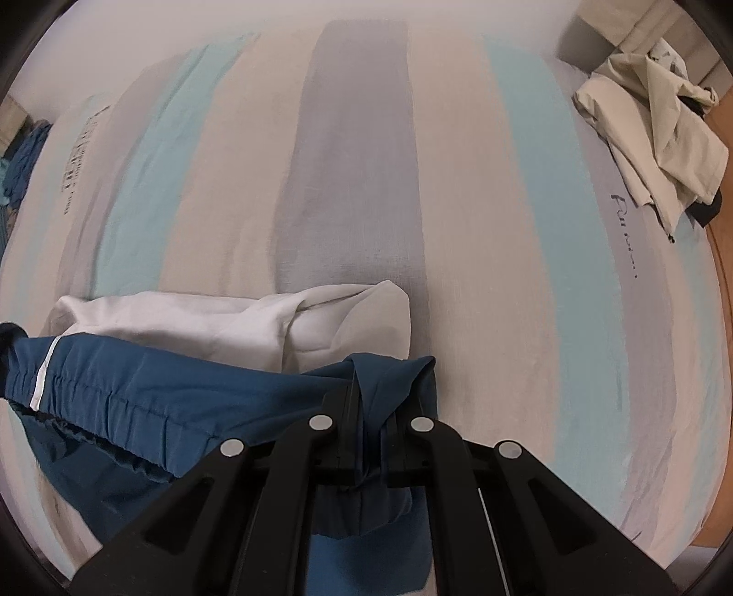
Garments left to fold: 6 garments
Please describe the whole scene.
A gripper with dark jaws reaches over a surface covered in striped fabric of pale blue, grey and beige. Blue cloth is bunched up at the jaws, with a whitish cloth lying just beyond it. A crumpled beige cloth sits in the upper right, and some dark blue fabric shows at the left edge.

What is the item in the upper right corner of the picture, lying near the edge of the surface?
A crumpled beige cloth or garment

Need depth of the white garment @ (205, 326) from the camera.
About 0.21 metres.

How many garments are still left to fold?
There are 6 garments left to fold.

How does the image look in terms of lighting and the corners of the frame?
The lighting is soft and even, while the corners of the frame are dark from the wide lens.

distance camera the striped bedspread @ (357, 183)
About 0.27 metres.

